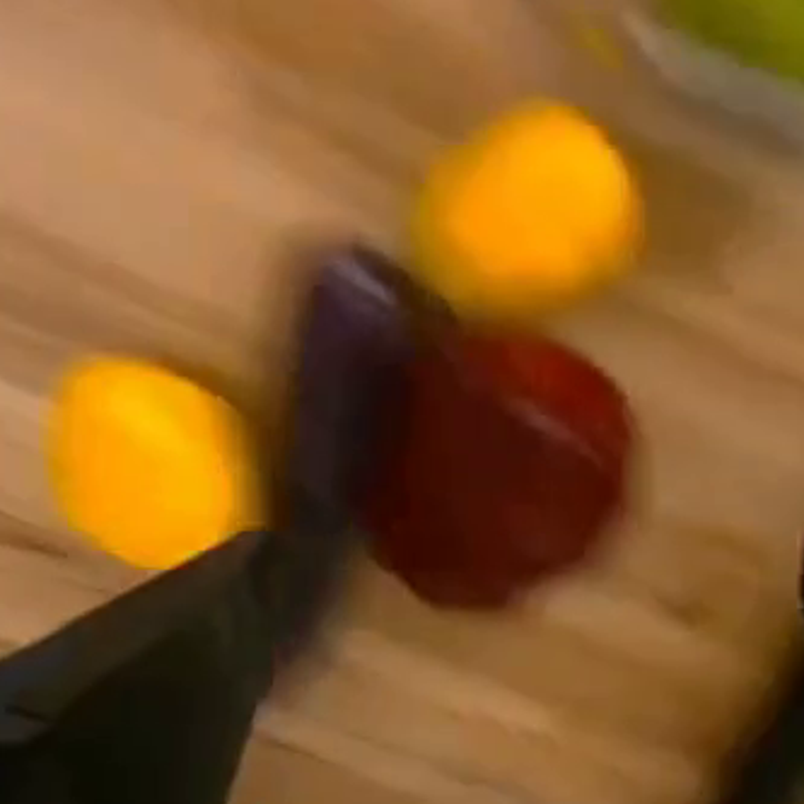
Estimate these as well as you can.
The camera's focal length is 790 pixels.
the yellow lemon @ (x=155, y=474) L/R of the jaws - Left
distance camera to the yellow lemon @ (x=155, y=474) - 0.226 meters
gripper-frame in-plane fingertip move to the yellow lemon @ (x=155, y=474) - 0.106 meters to the left, 0.037 meters down
